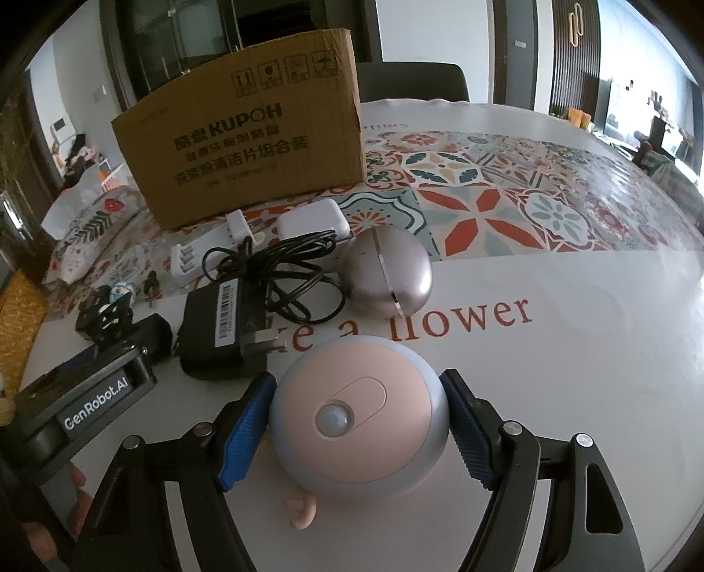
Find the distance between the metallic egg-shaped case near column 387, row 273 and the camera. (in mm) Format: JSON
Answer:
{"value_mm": 132}
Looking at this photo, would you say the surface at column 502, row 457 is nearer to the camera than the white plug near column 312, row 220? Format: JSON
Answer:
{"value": true}
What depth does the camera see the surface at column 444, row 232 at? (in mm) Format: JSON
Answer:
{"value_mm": 189}
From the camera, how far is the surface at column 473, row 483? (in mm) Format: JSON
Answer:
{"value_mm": 91}
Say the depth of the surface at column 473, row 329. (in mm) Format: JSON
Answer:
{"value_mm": 138}
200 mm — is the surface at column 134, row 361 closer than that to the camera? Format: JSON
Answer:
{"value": true}
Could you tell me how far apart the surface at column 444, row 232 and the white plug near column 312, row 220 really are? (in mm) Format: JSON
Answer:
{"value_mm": 96}
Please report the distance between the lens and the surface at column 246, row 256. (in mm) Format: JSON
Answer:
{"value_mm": 169}
